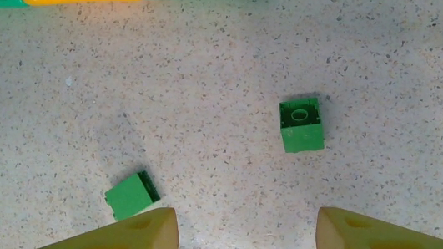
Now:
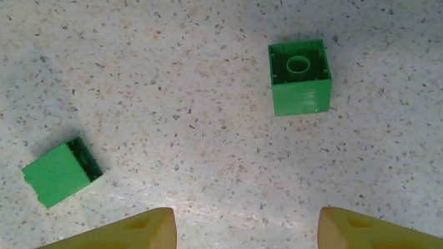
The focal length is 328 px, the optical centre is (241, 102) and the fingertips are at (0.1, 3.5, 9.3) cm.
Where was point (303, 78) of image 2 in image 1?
[302, 123]
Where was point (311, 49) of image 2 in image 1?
[309, 104]
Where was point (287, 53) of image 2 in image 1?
[292, 108]
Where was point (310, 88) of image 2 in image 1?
[307, 130]
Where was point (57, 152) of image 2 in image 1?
[130, 180]
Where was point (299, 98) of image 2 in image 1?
[300, 138]
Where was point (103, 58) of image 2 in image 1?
[166, 113]
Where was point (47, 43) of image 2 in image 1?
[129, 104]
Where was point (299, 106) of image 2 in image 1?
[301, 144]
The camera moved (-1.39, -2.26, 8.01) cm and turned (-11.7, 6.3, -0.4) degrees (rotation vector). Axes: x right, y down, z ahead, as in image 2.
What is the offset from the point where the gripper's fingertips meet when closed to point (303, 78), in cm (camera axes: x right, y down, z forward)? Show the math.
In image 1: (302, 123)
Lens distortion: small
Corrected for the turn = (302, 123) rotated by (11.7, -6.3, 0.4) degrees = (266, 56)
Parallax in x = 266 - 303 = -37 px
Pixels from centre = 266 - 241 = 25 px
Depth = (focal length * move right - pixels from centre * move ahead) / parallax = (328 * (-1.39) - 25 * 8.01) / (-37) = (-455.92 - 200.25) / (-37) = -656.17 / (-37) = 17.7 cm
Right of the camera = (x - centre x) * depth / focal length = (303 - 241) * 17.7 / 328 = 3.3 cm
Down from the camera = (y - centre y) * depth / focal length = (78 - 102) * 17.7 / 328 = -1.3 cm
Offset = (right, down, depth) - fingertips = (3.3, -1.3, 17.7) - (0.1, 3.5, 9.3) = (3.2, -4.8, 8.4) cm
Would the fingertips close on that exact spot? no
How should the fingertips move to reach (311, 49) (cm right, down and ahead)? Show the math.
In image 1: (309, 104)
Lens distortion: small
Corrected for the turn = (309, 104) rotated by (11.7, -6.3, 0.4) degrees = (273, 37)
Parallax in x = 273 - 311 = -38 px
Pixels from centre = 273 - 241 = 32 px
Depth = (focal length * move right - pixels from centre * move ahead) / parallax = (328 * (-1.39) - 32 * 8.01) / (-38) = (-455.92 - 256.32) / (-38) = -712.24 / (-38) = 18.7 cm
Right of the camera = (x - centre x) * depth / focal length = (311 - 241) * 18.7 / 328 = 4.0 cm
Down from the camera = (y - centre y) * depth / focal length = (49 - 102) * 18.7 / 328 = -3.0 cm
Offset = (right, down, depth) - fingertips = (4.0, -3.0, 18.7) - (0.1, 3.5, 9.3) = (3.9, -6.5, 9.4) cm
Would the fingertips close on that exact spot? no
